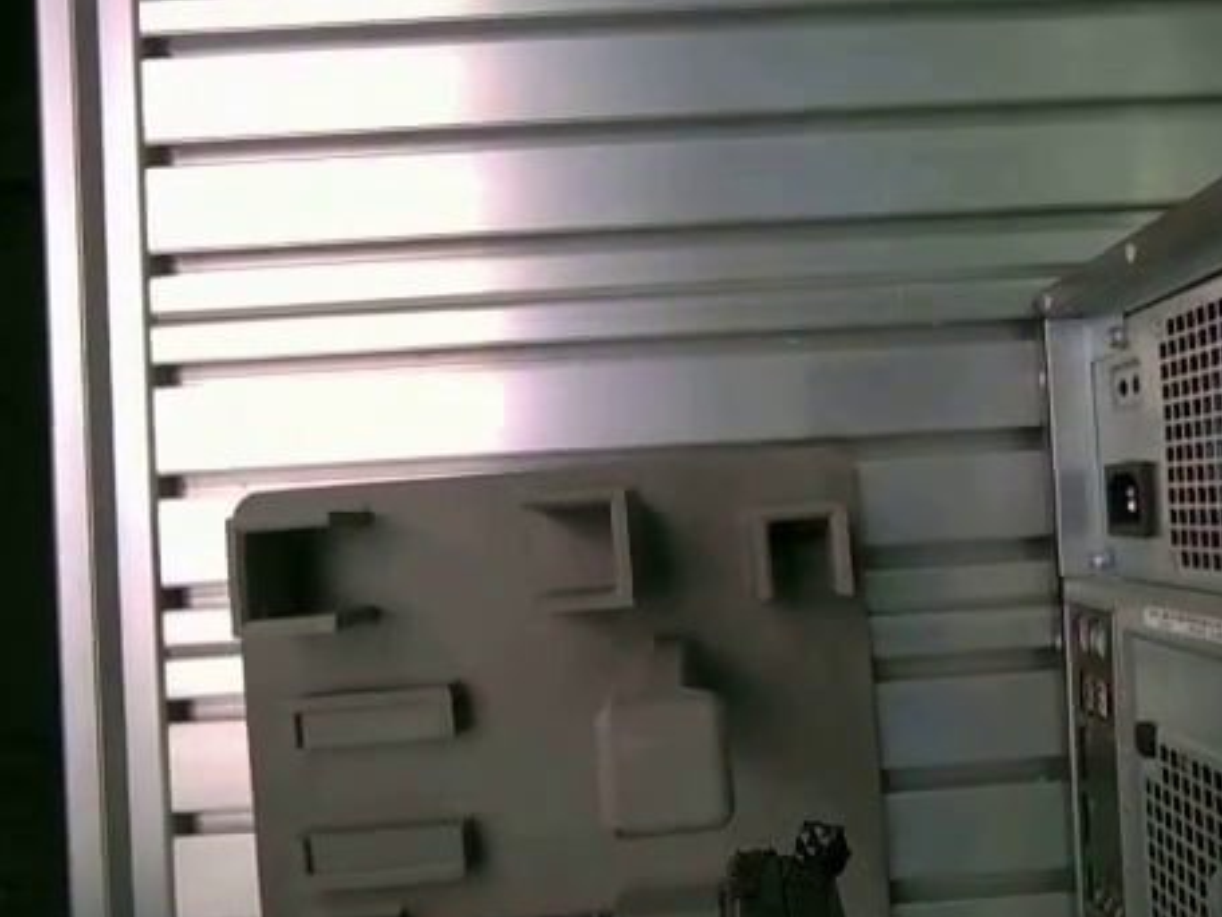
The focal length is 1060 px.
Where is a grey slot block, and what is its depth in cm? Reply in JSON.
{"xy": [470, 757], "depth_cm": 36.8}
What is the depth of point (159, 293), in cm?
37.9
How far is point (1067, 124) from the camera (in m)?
0.387
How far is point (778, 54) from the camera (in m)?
0.386
